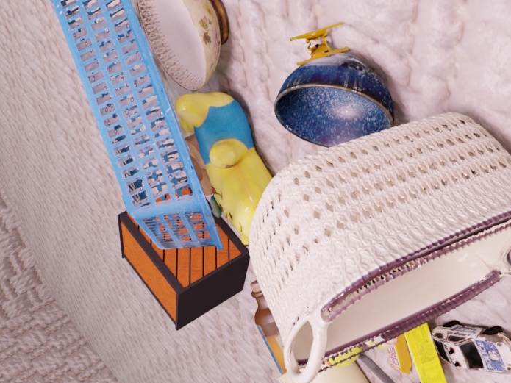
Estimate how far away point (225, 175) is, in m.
0.840
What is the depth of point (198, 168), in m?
1.020
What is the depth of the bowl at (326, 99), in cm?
63.6
